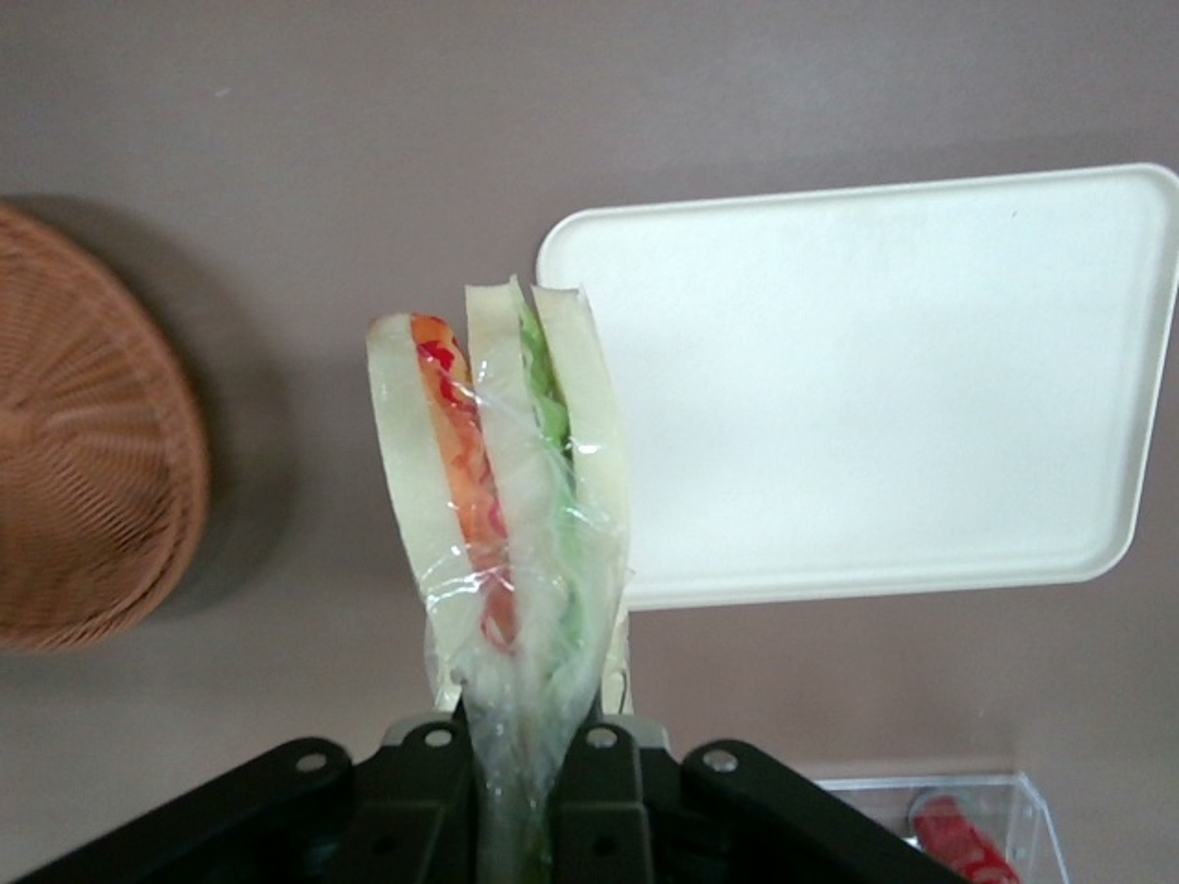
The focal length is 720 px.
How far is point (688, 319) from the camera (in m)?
0.44
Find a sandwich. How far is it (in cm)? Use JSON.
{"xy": [501, 507], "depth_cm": 14.1}
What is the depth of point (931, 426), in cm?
46.0
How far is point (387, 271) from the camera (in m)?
0.44
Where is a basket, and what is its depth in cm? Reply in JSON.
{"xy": [83, 444], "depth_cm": 46.6}
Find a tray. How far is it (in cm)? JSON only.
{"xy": [885, 378], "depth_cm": 45.1}
